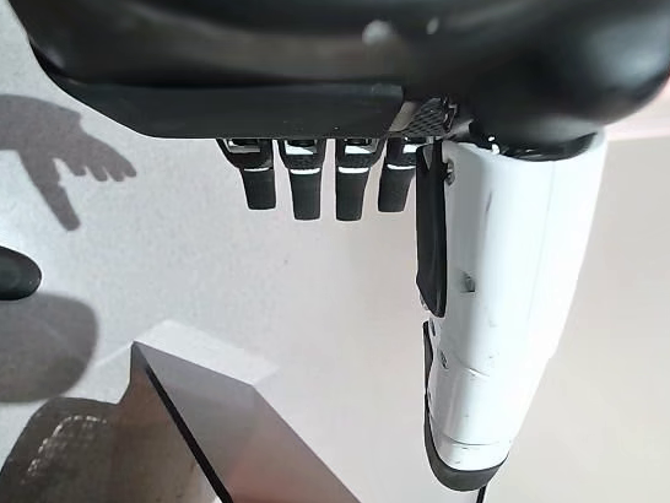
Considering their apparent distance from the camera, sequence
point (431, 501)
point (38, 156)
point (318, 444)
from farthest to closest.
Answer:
point (431, 501) → point (318, 444) → point (38, 156)

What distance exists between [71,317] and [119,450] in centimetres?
21.7

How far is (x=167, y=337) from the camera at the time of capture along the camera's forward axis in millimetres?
626

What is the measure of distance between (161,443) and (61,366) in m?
0.21

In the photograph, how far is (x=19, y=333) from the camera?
48.6 centimetres

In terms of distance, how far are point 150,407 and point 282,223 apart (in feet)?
1.26

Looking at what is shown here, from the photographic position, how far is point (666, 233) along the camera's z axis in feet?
5.17

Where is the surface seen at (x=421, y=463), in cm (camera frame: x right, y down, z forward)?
(27.3, 67.2, 126.7)

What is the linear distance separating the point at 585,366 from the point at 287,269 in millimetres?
1486

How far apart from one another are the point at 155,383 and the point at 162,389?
20mm

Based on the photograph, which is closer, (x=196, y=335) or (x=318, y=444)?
(x=196, y=335)

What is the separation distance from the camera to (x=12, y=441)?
0.49m

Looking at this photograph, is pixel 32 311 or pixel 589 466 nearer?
pixel 32 311

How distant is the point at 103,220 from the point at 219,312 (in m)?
0.24

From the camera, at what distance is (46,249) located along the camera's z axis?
50.0 centimetres

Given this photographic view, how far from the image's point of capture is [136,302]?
0.59 m

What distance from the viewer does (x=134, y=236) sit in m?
0.58

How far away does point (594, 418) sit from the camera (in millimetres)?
1599

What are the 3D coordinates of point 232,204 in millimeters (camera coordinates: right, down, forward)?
(-181, -83, 690)

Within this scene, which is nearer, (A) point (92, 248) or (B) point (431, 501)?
(A) point (92, 248)

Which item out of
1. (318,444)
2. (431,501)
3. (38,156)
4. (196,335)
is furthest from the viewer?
(431,501)

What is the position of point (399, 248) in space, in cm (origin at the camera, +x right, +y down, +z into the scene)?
(17.5, -0.8, 108.2)

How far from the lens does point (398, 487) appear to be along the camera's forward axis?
1.17 metres
